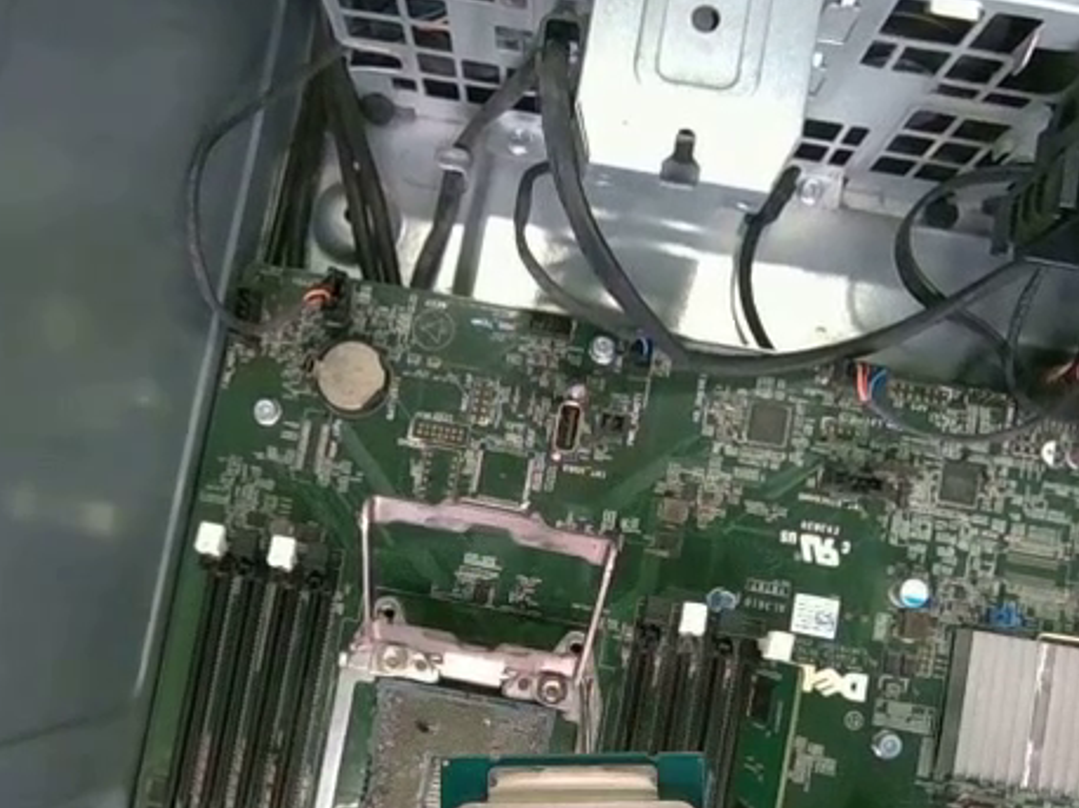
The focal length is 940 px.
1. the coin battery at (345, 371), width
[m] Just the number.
0.021
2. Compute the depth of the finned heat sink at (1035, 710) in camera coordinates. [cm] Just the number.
25.7
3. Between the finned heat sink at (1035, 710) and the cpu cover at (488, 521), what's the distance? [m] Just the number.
0.161
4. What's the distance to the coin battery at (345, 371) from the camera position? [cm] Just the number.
27.3
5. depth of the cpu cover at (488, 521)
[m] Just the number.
0.273
